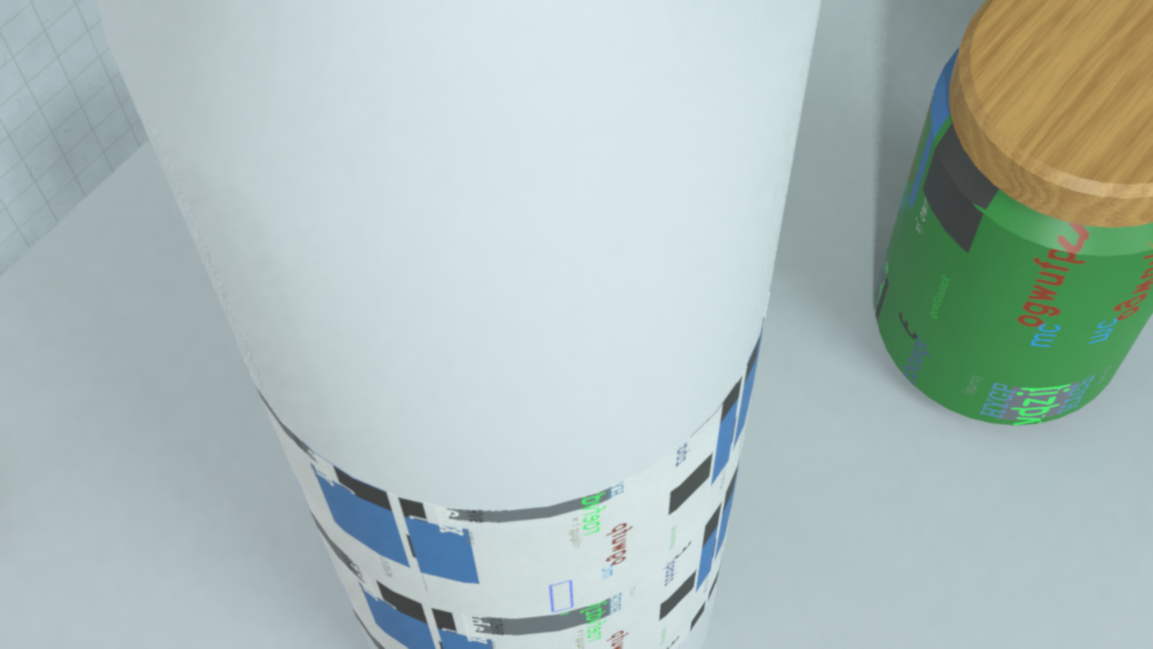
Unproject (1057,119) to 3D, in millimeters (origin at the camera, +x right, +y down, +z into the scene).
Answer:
(98, -42, 328)

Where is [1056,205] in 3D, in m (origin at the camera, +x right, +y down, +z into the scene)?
(0.098, -0.024, 0.329)

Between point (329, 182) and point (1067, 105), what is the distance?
206 mm

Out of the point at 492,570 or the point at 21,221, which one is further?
the point at 21,221

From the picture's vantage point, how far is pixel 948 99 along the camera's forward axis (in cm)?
35.2

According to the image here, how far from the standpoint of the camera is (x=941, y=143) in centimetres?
34.9

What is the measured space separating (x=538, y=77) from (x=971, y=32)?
20.0cm

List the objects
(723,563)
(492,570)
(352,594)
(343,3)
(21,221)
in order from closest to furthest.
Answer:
(343,3) < (492,570) < (352,594) < (723,563) < (21,221)

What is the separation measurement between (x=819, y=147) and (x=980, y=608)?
0.459ft

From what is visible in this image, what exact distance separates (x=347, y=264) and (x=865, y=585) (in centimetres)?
24.6

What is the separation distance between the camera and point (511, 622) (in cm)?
28.8

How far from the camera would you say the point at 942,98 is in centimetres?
35.3

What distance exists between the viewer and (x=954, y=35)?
1.565 ft

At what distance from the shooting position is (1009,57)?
336 mm

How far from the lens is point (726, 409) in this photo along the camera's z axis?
0.26m

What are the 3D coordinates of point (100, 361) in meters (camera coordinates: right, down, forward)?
(-0.127, 0.010, 0.429)

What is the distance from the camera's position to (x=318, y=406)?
225 mm

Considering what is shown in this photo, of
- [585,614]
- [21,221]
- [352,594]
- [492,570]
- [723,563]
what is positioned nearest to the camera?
[492,570]

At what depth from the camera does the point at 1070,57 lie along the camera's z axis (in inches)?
13.21

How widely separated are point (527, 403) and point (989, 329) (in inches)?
7.57

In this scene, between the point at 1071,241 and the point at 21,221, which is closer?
the point at 1071,241

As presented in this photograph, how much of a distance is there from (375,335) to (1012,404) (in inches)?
9.61
